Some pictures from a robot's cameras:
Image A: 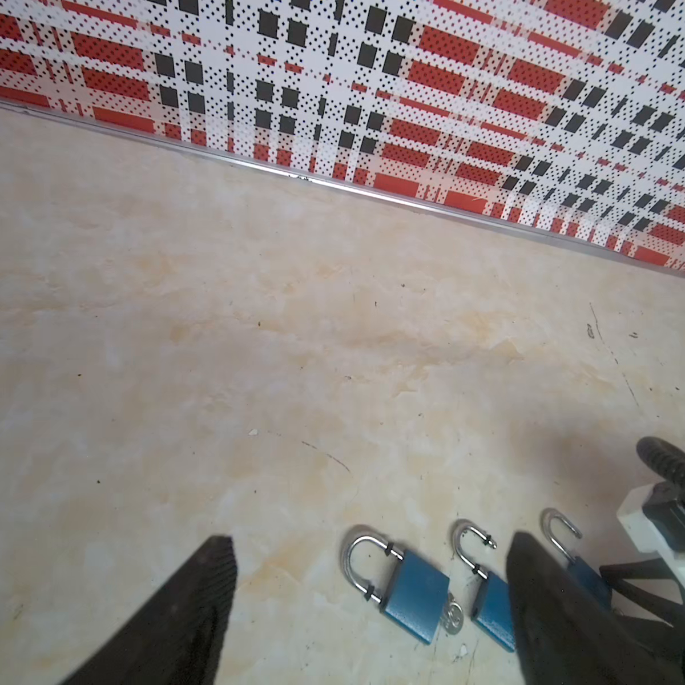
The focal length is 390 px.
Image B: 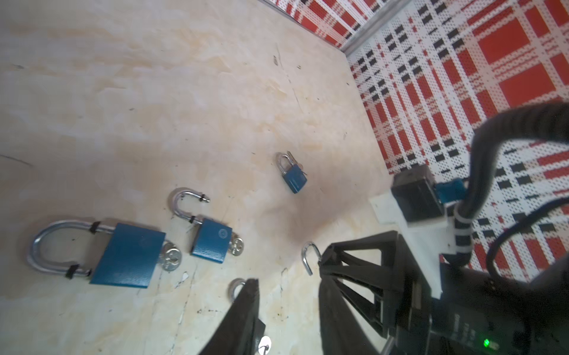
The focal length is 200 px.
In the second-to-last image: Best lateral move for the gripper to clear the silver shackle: left.
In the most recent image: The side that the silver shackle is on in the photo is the left.
